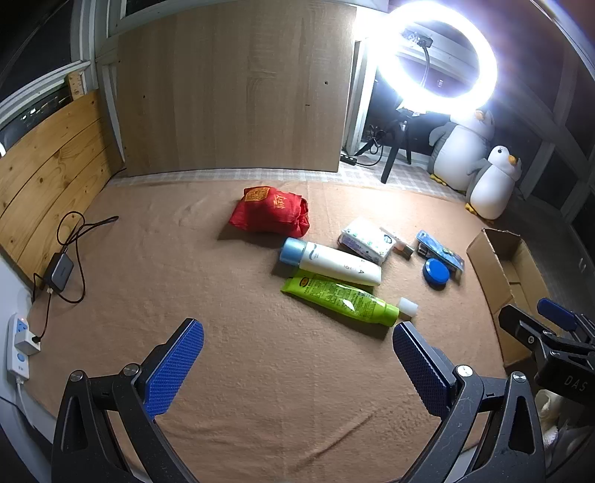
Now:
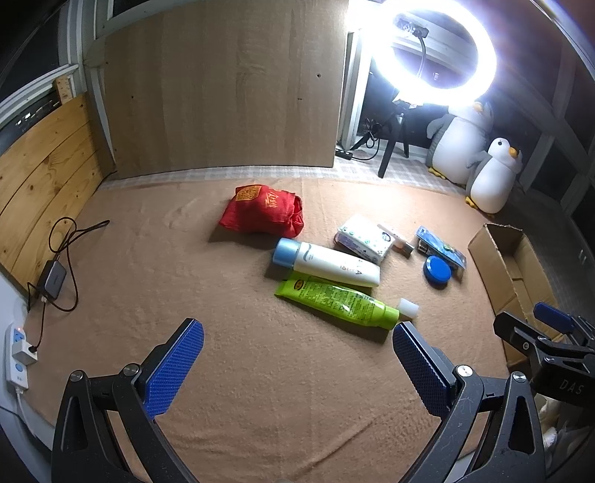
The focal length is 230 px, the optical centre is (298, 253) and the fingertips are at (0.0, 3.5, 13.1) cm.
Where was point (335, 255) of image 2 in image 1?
[339, 254]
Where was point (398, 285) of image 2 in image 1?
[399, 285]
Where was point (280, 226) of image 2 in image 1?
[287, 226]
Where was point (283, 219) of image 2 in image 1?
[290, 220]
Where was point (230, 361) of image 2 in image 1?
[236, 353]
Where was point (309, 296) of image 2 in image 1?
[314, 293]
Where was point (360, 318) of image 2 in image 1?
[362, 314]
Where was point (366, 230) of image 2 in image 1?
[369, 233]
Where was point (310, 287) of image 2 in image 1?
[315, 285]
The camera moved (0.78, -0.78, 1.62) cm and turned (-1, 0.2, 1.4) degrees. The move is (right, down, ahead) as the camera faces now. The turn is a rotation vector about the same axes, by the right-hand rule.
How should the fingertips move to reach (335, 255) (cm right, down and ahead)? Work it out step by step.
Match in image 1: (339, 254)
Lens distortion: small
With the camera's turn undone = (339, 254) rotated by (1, -0.2, -1.4) degrees = (338, 249)
Shift in y = 249 - 255 = -6 px, too small to triangulate
Depth ~ 31.9 cm
Right of the camera ~ 5.3 cm
Down from the camera ~ 0.3 cm
Offset = (right, down, depth) - fingertips = (5.3, 0.3, 31.9) - (0.0, 3.5, 13.1) = (5.3, -3.2, 18.8) cm
Is that point where the fingertips would close? no
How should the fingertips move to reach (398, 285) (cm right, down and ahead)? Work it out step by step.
Match in image 1: (399, 285)
Lens distortion: small
With the camera's turn undone = (399, 285) rotated by (1, -0.2, -1.4) degrees = (399, 278)
Shift in y = 278 - 285 = -7 px, too small to triangulate
Depth ~ 32.8 cm
Right of the camera ~ 15.5 cm
Down from the camera ~ 5.0 cm
Offset = (right, down, depth) - fingertips = (15.5, 5.0, 32.8) - (0.0, 3.5, 13.1) = (15.5, 1.5, 19.7) cm
Is that point where the fingertips would close? no
